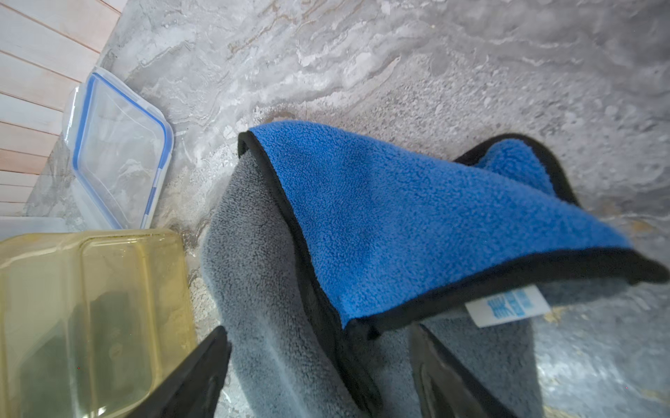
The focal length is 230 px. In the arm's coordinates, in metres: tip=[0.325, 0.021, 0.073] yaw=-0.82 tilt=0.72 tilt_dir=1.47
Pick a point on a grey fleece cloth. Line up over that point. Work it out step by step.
Grey fleece cloth: at (289, 379)
Spot straight below the gripper: (353, 312)
Offset right in the image ~ -0.024 m
Offset up in the image ~ -0.029 m
Image right, in the arm's axes = (cos(yaw), sin(yaw)) = (cos(-0.82), sin(-0.82)) = (0.682, -0.731)
Image up, in the arm's axes = (-sin(yaw), cos(yaw)) = (0.731, 0.682)
Move = offset right * image right + offset up * image up = -0.024 * (0.682, -0.731) + (-0.029) * (0.731, 0.682) = (-0.038, -0.002) m
New position = tip + move = (0.325, 0.021) + (-0.038, -0.002) = (0.287, 0.019) m
Distance to move = sqrt((-0.038)**2 + (-0.002)**2) = 0.038 m
Lined up before the move (within 0.02 m)? 0.038 >= 0.02, so no
